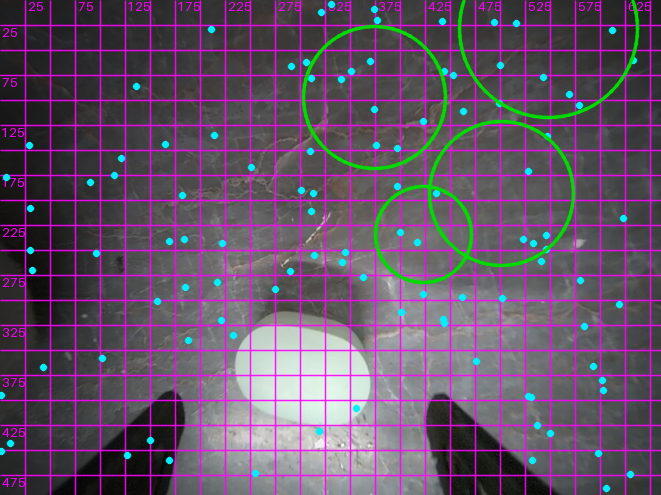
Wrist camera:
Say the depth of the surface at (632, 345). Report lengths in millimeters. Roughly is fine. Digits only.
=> 135
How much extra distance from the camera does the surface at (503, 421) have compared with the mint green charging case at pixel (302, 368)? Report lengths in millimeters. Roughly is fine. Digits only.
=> 25
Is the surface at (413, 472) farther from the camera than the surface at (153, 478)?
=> yes
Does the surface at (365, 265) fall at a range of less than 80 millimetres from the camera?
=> no
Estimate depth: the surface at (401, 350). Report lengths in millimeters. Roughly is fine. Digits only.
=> 140
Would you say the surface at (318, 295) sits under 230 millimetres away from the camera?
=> yes
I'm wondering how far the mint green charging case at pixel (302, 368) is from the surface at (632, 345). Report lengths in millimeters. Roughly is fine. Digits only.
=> 147
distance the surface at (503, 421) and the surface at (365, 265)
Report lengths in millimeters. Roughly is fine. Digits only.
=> 97
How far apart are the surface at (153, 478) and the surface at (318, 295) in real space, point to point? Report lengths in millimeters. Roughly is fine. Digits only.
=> 87
